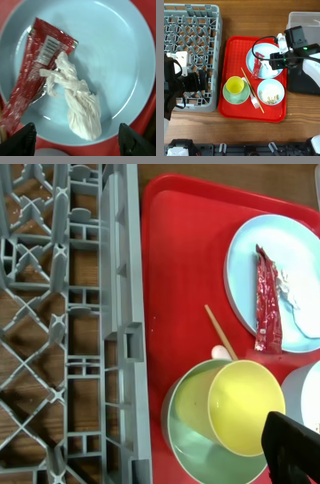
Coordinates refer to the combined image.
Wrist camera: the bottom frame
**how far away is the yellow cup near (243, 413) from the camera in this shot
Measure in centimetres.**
approximately 26.1 centimetres

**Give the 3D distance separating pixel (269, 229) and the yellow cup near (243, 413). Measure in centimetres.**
approximately 26.4 centimetres

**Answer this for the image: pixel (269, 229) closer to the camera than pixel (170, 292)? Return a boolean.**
false

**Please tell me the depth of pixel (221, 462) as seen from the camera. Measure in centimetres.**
approximately 30.4 centimetres

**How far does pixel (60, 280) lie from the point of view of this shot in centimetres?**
approximately 24.7 centimetres

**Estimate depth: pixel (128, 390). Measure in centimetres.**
approximately 21.6 centimetres

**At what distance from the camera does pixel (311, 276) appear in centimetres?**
approximately 42.7 centimetres

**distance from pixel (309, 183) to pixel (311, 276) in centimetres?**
approximately 16.9 centimetres

